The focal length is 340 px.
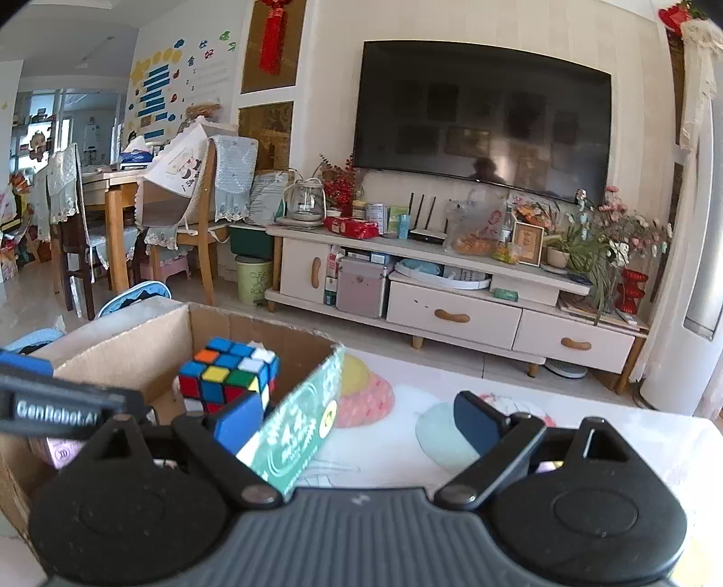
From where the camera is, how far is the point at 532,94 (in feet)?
3.466

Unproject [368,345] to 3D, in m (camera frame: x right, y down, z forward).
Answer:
(0.031, 0.118, 1.386)

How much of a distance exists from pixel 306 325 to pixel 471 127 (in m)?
1.151

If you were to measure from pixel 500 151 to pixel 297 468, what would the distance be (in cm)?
141.5

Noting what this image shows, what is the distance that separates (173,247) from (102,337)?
3.943 feet

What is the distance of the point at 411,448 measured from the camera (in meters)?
0.325

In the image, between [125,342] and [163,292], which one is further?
[163,292]

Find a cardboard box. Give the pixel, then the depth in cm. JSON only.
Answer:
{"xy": [136, 348], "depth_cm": 29.0}

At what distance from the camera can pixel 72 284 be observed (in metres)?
1.459

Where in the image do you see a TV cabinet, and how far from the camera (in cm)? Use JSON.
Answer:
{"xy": [452, 312], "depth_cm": 125.5}

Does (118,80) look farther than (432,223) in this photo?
Yes

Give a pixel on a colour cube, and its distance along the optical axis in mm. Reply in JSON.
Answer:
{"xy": [226, 375], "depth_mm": 185}

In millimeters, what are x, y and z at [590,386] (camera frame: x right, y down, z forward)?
(961, 291, 1148)

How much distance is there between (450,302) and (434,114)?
0.825 meters

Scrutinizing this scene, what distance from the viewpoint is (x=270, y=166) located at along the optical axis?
5.453ft

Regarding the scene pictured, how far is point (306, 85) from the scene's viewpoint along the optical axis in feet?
4.645

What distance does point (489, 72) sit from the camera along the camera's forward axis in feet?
3.559

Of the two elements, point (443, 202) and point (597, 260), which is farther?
point (443, 202)

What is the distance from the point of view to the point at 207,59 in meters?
1.547

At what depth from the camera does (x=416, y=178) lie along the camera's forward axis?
1.421m
